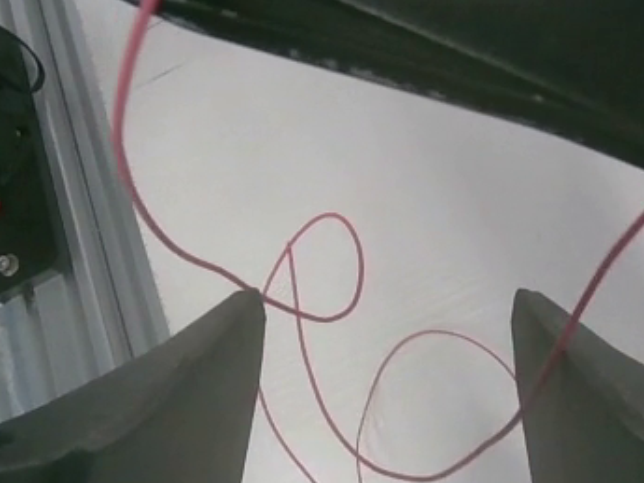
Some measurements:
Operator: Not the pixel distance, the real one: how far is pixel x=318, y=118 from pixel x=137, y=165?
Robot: around 12 cm
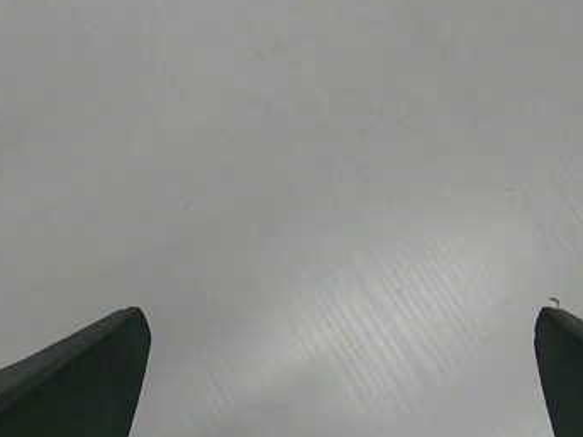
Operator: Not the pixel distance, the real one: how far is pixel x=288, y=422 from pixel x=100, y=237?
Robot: around 13 cm
